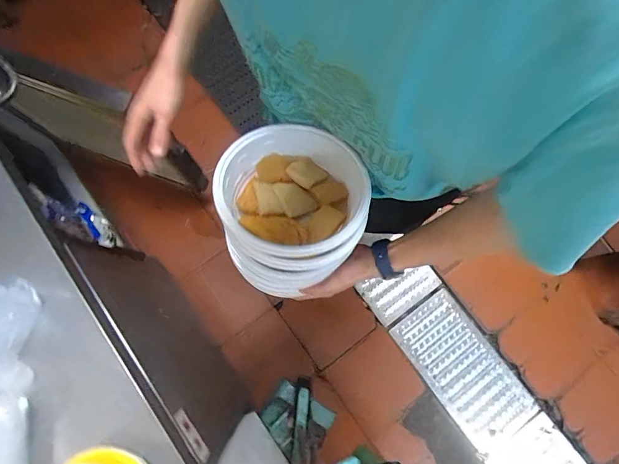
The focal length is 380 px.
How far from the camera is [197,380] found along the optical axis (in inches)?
56.44

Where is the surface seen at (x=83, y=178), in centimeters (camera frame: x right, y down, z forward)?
(-78.8, -18.7, 131.5)

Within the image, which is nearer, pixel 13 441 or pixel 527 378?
pixel 13 441

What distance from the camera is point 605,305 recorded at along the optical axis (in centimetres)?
148.0

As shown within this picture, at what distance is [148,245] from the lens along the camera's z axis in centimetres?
135.2

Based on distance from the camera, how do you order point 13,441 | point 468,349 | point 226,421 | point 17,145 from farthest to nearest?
point 468,349 → point 226,421 → point 17,145 → point 13,441

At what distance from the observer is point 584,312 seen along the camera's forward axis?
1.50m

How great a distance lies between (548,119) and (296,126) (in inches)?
11.40

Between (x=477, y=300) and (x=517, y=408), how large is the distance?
0.43 meters

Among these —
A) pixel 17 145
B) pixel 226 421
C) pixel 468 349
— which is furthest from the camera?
pixel 468 349

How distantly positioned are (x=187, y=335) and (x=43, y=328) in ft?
2.78

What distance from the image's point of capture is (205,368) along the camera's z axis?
57.91 inches

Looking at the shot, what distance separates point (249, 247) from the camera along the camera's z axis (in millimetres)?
432

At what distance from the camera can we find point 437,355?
1486 mm

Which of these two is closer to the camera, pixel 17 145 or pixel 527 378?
pixel 17 145

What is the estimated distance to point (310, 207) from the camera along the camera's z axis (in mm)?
458

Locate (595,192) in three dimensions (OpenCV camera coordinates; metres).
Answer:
(0.203, -0.028, 0.266)

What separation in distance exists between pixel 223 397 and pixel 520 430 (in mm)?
1141

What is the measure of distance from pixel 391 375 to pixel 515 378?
496 mm

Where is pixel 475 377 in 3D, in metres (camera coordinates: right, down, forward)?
(0.653, 0.573, 1.479)

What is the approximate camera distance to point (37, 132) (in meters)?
1.25

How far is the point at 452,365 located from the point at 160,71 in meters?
1.44
